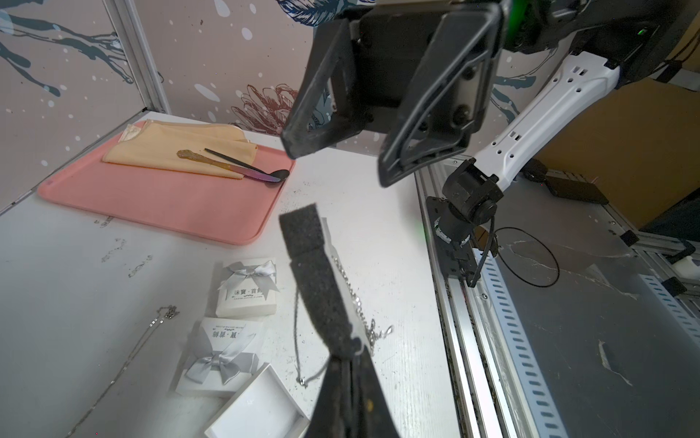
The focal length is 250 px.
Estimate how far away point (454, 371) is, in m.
0.355
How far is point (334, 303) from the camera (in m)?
0.078
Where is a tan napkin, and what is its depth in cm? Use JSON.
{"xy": [151, 149], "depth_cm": 52.1}
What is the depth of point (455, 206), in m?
0.436
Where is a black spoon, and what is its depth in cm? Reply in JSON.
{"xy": [280, 174], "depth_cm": 53.9}
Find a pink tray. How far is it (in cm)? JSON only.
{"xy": [220, 208], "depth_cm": 45.9}
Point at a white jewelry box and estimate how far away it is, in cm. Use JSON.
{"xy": [261, 412], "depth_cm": 27.5}
